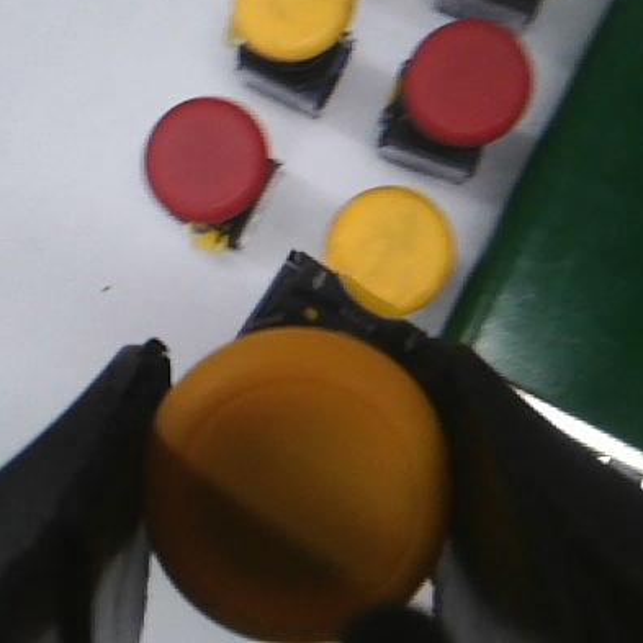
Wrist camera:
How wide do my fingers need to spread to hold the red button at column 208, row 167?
3.6 centimeters.
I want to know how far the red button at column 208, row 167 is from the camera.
23.9 centimeters.
